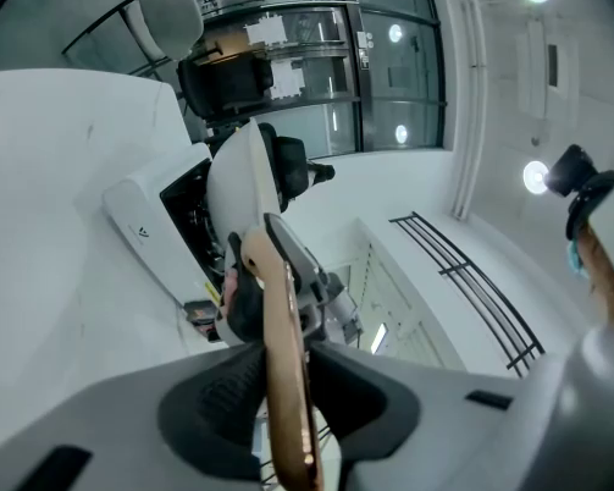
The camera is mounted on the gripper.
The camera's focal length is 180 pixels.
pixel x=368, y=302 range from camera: 4.34m
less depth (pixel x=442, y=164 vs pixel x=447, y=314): pixel x=447, y=314
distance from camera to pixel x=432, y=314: 1.78m
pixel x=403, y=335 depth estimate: 2.49m
